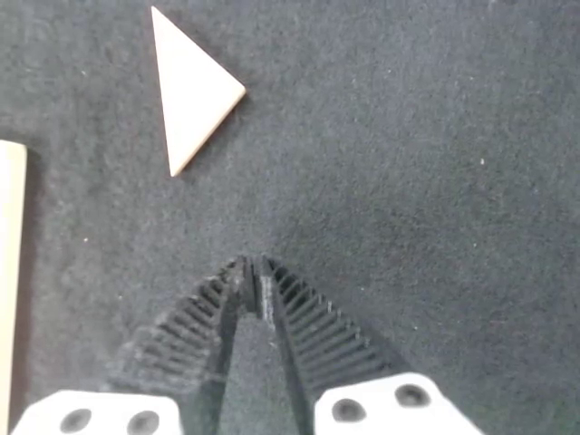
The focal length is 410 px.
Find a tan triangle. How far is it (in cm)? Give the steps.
Pixel: (189, 90)
Opposite edges: (160, 91), (240, 82)
Apparent size = √((240 - 160)² + (91 - 82)²) = 81 px
Real size ≈ 2.4 cm
Depth = focal length × real size / apparent size = 410 × 2.4 / 81 = 12.1 cm
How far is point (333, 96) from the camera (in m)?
0.130
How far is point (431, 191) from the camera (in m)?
0.136
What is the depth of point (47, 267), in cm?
13.6
